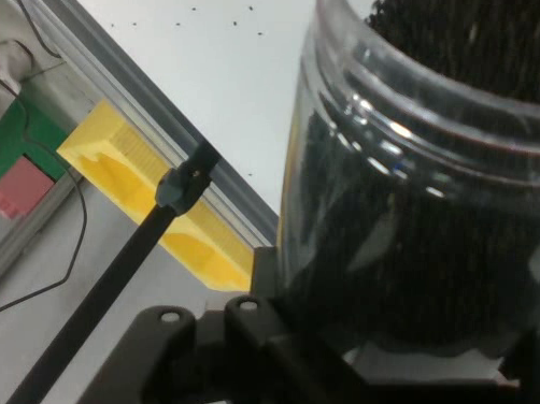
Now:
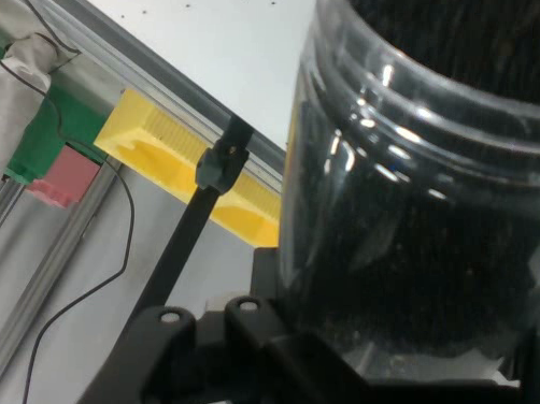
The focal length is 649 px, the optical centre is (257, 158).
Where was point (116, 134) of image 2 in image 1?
[81, 144]
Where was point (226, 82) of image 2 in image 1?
[201, 104]
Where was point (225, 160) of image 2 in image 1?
[187, 182]
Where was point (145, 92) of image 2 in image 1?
[118, 107]
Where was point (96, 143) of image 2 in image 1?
[59, 151]
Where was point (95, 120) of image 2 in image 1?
[57, 135]
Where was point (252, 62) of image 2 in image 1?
[230, 88]
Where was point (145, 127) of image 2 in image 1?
[112, 141]
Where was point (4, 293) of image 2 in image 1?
out of view
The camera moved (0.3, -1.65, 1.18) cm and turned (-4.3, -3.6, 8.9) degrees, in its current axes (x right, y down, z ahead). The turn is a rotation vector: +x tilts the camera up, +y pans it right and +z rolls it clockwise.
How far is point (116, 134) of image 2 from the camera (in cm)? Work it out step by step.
Same point in image 1: (81, 144)
Lens distortion: small
Corrected for the turn = (81, 144) rotated by (4.3, 3.6, -8.9) degrees = (120, 120)
Parallax in y = 120 - 134 = -14 px
Pixels from centre = 120 - 158 = -38 px
Depth = (focal length * move down - pixels from centre * move ahead) / parallax = (649 * (-1.65) - (-38) * 1.18) / (-14) = (-1070.85 - (-44.84)) / (-14) = -1026.01 / (-14) = 73.3 cm
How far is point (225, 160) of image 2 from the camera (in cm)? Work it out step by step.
Same point in image 1: (187, 182)
Lens distortion: small
Corrected for the turn = (187, 182) rotated by (4.3, 3.6, -8.9) degrees = (229, 141)
Parallax in y = 141 - 160 = -19 px
Pixels from centre = 141 - 158 = -17 px
Depth = (focal length * move down - pixels from centre * move ahead) / parallax = (649 * (-1.65) - (-17) * 1.18) / (-19) = (-1070.85 - (-20.06)) / (-19) = -1050.79 / (-19) = 55.3 cm
